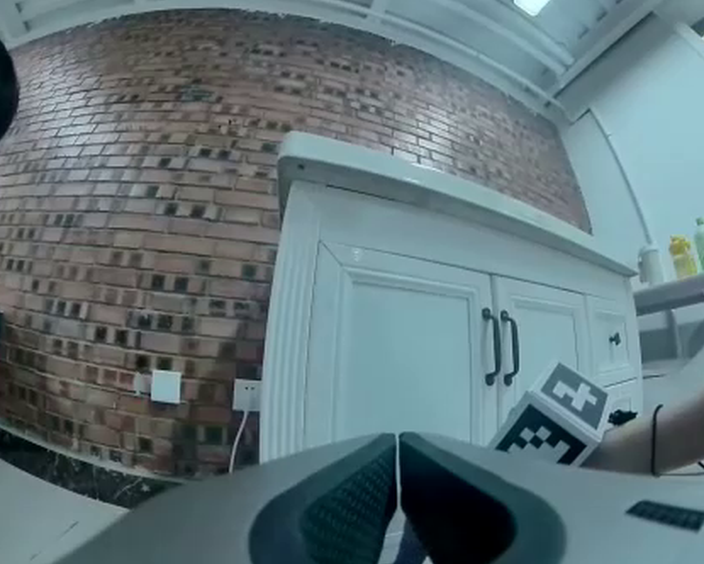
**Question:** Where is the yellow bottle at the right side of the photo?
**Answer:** On the grey shelf or counter

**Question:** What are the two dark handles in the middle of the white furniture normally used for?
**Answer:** They are used for pulling the doors open and closed.

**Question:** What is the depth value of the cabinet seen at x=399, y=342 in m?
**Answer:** Around 0.341 meters

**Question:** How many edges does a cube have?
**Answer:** A cube has twelve edges.

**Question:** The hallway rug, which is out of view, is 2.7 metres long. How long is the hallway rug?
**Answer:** The hallway rug is 2.7 metres long.

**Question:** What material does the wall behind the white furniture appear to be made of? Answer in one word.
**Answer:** Brick

